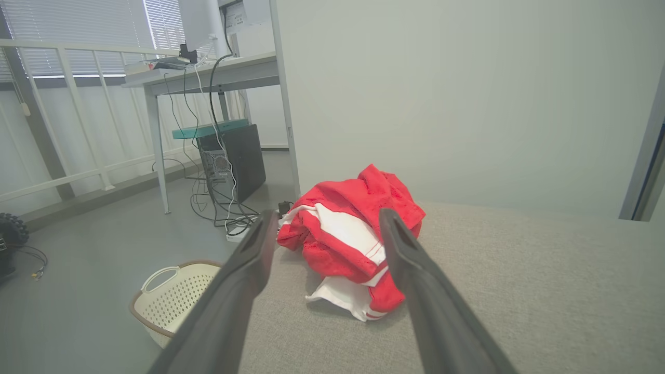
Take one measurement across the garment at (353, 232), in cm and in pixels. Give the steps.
Actual size ~ 16.7 cm
Opposite edges: (327, 181), (392, 309)
Apparent size = sqrt((392 - 327)**2 + (309 - 181)**2) = 144 px
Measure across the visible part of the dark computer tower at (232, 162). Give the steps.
Actual size ~ 38.6 cm
Opposite edges: (226, 130), (240, 201)
Apparent size = sqrt((240 - 226)**2 + (201 - 130)**2) = 72 px
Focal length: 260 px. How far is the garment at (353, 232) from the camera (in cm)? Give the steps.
Distance from the camera = focal length * actual size / apparent size = 260 * 16.7 / 144 = 30.2 cm
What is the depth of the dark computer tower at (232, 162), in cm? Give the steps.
Distance from the camera = focal length * actual size / apparent size = 260 * 38.6 / 72 = 139.4 cm
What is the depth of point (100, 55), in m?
1.447
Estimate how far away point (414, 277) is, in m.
0.074
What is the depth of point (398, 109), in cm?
72.9
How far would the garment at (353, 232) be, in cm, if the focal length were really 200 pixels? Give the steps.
Distance from the camera = focal length * actual size / apparent size = 200 * 16.7 / 144 = 23.2 cm
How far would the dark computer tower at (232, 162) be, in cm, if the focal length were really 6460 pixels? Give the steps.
Distance from the camera = focal length * actual size / apparent size = 6460 * 38.6 / 72 = 3463.3 cm
